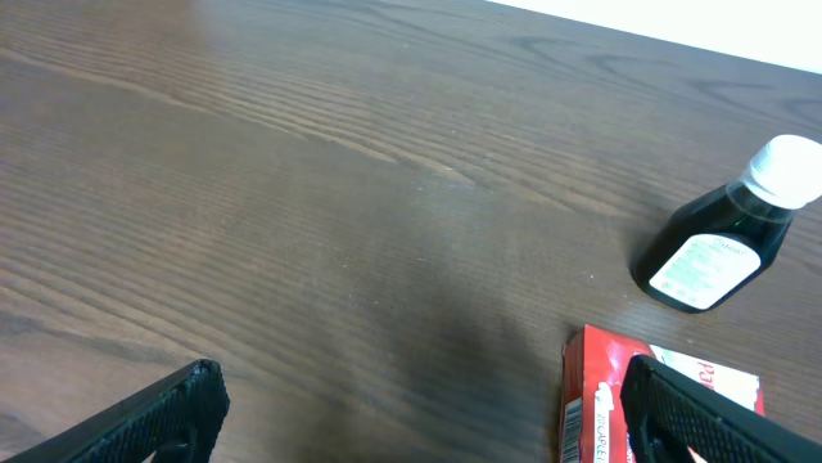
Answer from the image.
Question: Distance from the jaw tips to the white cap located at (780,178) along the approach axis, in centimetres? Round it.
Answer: Around 11 cm forward.

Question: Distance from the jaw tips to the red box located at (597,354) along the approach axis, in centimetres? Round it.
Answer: Around 9 cm forward.

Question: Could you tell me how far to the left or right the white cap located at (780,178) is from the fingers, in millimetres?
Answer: Something like 168 mm right.

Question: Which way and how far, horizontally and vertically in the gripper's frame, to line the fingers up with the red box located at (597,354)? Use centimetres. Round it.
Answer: Shift 9 cm right and 7 cm down.

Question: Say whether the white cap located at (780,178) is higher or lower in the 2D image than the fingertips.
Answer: In the 2D image, the white cap located at (780,178) appears higher than the fingertips.

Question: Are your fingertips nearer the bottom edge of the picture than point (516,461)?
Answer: No.

